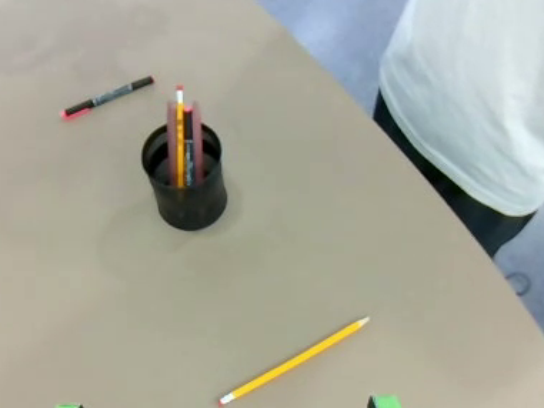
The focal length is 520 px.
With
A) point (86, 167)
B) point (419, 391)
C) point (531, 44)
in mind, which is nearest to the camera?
point (419, 391)

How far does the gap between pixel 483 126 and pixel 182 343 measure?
0.471m

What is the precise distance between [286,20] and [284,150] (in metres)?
1.616

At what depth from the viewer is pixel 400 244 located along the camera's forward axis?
0.582 m

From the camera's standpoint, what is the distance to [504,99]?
23.75 inches

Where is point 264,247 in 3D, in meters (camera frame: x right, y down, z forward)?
(-0.008, 0.048, 0.577)

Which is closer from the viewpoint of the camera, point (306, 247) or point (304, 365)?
point (304, 365)

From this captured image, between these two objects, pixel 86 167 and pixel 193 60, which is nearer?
pixel 86 167

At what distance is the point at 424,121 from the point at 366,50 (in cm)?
137.1

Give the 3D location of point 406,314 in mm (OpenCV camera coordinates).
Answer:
(147, 117, 543)

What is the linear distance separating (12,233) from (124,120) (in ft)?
0.674

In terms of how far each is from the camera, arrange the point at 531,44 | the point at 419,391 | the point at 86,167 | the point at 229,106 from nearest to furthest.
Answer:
1. the point at 419,391
2. the point at 531,44
3. the point at 86,167
4. the point at 229,106

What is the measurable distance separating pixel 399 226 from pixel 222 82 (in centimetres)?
30.0

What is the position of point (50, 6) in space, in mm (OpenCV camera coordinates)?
(-357, -340, 773)

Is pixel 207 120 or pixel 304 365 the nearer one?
pixel 304 365

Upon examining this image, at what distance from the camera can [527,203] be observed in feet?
2.383

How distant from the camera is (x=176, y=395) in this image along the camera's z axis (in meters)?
0.496

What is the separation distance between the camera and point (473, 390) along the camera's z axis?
50.4 centimetres

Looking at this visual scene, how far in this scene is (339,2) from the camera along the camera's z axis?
2158mm

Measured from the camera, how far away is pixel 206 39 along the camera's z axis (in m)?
0.728

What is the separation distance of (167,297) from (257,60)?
355mm

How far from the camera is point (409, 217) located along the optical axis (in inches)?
23.59

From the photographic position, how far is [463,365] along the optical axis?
20.34 inches
